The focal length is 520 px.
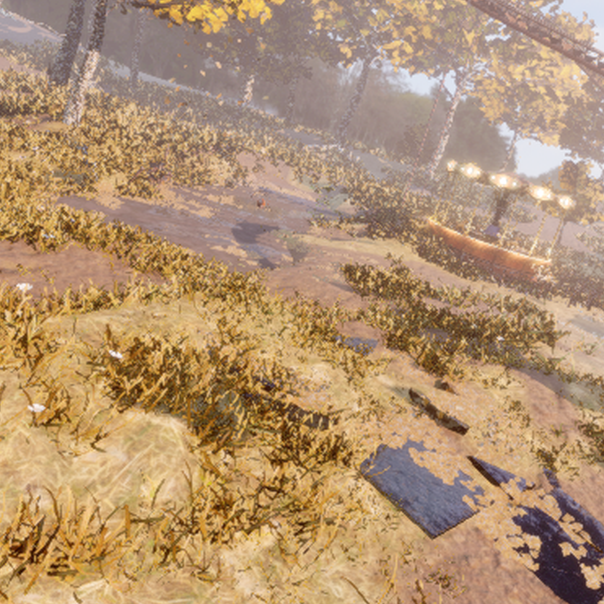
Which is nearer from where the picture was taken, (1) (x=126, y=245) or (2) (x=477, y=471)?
(2) (x=477, y=471)

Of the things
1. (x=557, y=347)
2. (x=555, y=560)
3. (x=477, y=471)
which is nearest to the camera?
(x=555, y=560)

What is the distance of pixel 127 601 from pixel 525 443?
656 centimetres

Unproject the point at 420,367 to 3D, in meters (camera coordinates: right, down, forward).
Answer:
(2.50, 1.32, 10.67)

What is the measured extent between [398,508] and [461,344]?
6381 millimetres

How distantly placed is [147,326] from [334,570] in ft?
14.7

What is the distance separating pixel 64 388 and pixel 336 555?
3.38m

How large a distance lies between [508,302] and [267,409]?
15.8m

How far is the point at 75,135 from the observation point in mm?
23879

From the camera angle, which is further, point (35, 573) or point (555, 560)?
point (555, 560)

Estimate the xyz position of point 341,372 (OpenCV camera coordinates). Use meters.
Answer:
(0.74, 1.20, 9.25)

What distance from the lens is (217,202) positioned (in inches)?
1005

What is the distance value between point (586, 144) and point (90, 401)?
62044 mm

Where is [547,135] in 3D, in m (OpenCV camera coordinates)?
(34.22, -23.15, 66.81)

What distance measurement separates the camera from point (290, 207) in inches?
1239

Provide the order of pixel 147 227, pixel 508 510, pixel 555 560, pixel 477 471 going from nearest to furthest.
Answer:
pixel 555 560
pixel 508 510
pixel 477 471
pixel 147 227

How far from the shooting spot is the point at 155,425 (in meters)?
6.45

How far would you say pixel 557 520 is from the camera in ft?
23.3

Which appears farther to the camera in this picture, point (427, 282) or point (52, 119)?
point (52, 119)

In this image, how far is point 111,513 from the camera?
16.7 feet

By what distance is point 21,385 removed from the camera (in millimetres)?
6299

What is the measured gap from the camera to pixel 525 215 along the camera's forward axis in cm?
5334

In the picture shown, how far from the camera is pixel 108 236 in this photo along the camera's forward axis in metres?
12.1
